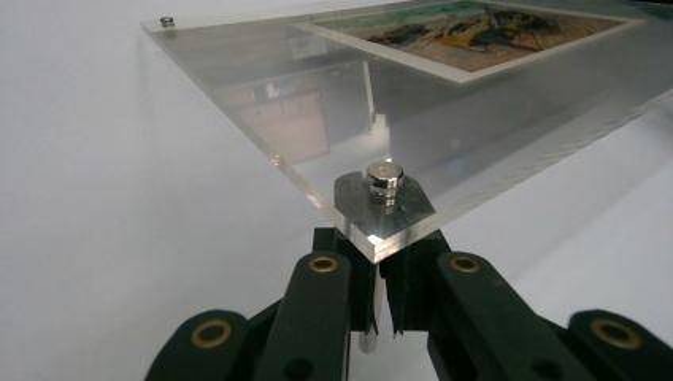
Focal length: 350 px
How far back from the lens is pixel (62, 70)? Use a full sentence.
Pixel (62, 70) sits 200 millimetres from the camera.

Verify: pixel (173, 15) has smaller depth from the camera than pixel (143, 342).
Nope

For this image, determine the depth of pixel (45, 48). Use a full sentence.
The depth of pixel (45, 48) is 210 millimetres.

